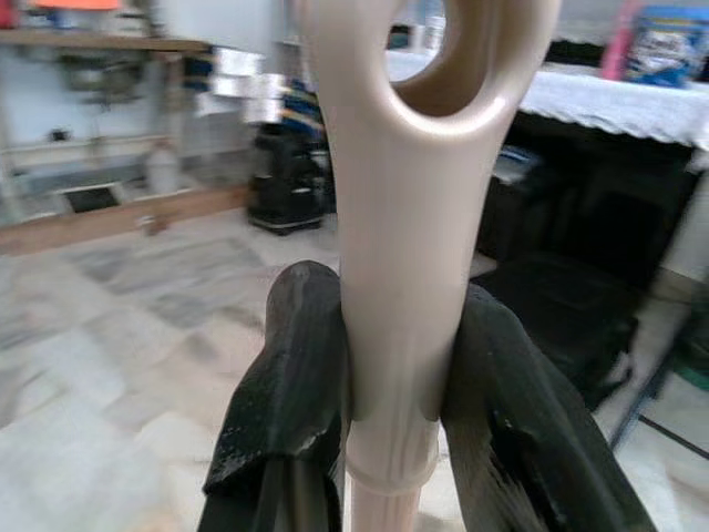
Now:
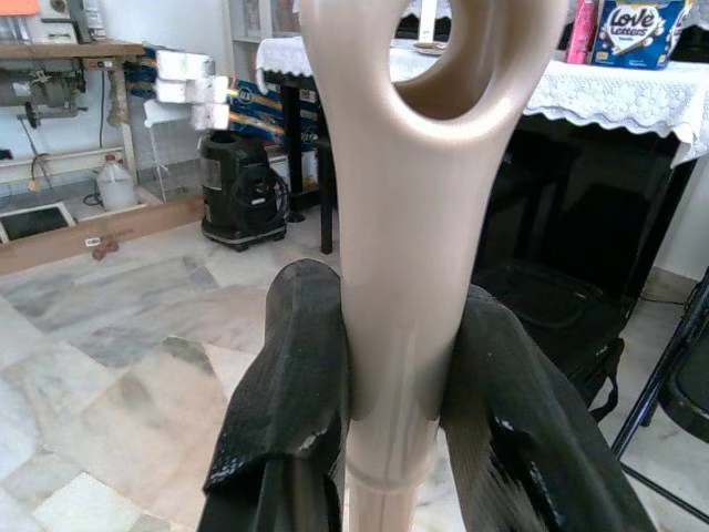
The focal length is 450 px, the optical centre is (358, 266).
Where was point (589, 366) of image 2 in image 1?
[613, 339]
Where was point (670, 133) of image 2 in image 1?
[694, 143]
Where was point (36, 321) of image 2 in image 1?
[103, 286]
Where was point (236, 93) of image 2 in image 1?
[290, 91]
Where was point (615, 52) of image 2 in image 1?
[646, 72]
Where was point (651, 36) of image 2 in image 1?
[681, 60]
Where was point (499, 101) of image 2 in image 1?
on the gripper
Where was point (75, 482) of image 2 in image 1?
[164, 416]
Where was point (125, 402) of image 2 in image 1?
[196, 356]
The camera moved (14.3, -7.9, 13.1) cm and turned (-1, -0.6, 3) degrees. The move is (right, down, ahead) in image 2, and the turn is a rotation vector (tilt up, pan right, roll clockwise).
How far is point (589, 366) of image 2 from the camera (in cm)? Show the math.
Same point in image 1: (613, 339)
Lens distortion: small
Corrected for the turn = (613, 339) rotated by (1, 0.6, -3) degrees = (622, 318)
Disparity in y = 318 - 366 = -48 px
Pixels from centre = 318 - 266 = 52 px
Depth = (focal length * move down - pixels from centre * move ahead) / disparity = (450 * (-7.9) - 52 * 13.1) / (-48) = (-3555 - 681.2) / (-48) = -4236.2 / (-48) = 88.3 cm
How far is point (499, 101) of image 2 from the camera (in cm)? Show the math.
Same point in image 1: it moves with the camera, so can't triangulate
Depth: about 6.0 cm
